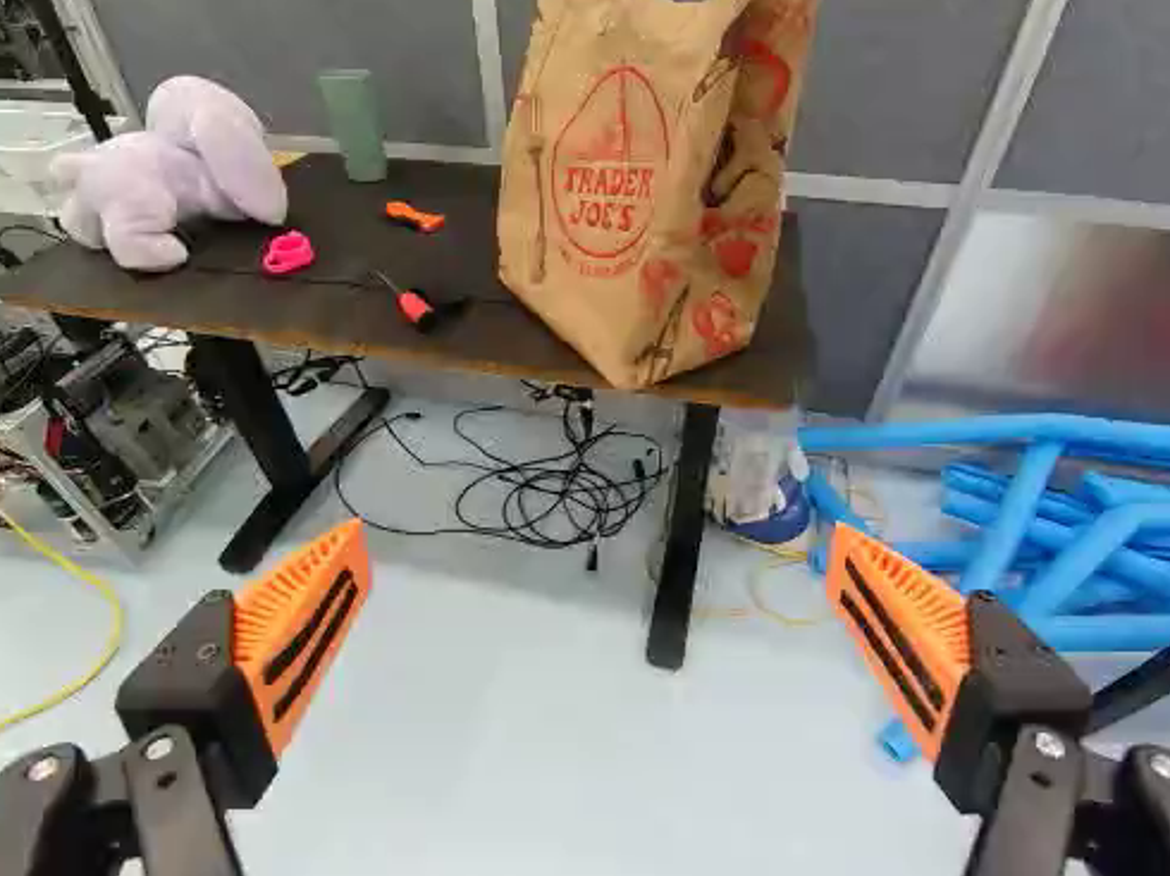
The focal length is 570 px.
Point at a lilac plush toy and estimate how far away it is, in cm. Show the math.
Pixel: (173, 177)
Edge pixels: (61, 221), (267, 132)
Size in the image = √((267 - 61)² + (221 - 132)²) = 224 px
Physical size ≈ 31.0 cm
Depth = focal length × physical size / size in the image = 570 × 31.0 / 224 = 78.9 cm
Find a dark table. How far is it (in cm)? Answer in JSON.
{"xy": [354, 256], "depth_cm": 80.9}
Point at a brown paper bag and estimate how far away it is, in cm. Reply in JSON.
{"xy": [638, 184], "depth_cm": 55.7}
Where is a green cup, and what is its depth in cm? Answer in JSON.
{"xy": [354, 122], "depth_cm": 100.4}
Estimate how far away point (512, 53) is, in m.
1.042
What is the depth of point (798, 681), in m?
1.005
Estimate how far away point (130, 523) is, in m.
1.128
